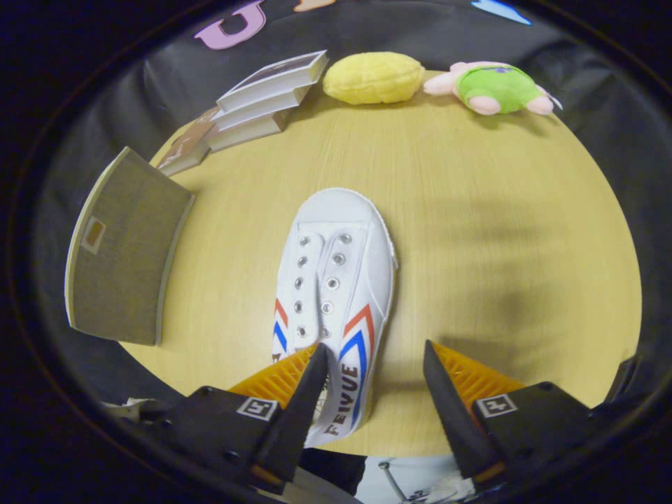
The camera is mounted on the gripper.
**Question:** Depth reading at the white canvas shoe located at <336, 293>? A rough figure will do.
**Answer:** 16cm

**Question:** What is the distance between the camera and the wooden table located at <486, 246>? A rough figure will do.
**Answer:** 19cm

**Question:** Give me the range from the camera to pixel <215, 230>. A rough figure will do.
**Answer:** 30cm

**Question:** How far do you reckon the wooden table located at <486, 246> is from the white canvas shoe located at <336, 293>? A rough figure will do.
**Answer:** 15cm

